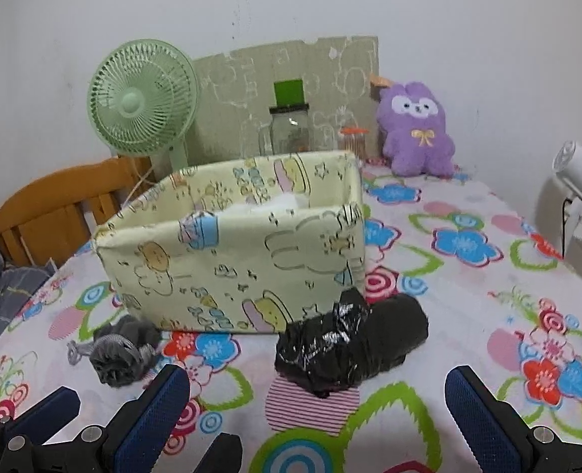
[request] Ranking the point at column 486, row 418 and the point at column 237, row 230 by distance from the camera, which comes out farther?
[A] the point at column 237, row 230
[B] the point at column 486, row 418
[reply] A
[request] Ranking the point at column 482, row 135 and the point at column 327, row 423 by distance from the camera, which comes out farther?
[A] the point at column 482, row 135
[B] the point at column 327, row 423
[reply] A
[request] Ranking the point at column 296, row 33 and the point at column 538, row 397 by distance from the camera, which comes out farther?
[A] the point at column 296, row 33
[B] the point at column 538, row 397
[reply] A
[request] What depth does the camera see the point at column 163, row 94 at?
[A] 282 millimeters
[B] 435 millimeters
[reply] B
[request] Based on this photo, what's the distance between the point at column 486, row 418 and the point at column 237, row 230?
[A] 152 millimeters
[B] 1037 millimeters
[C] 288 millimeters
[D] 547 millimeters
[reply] A
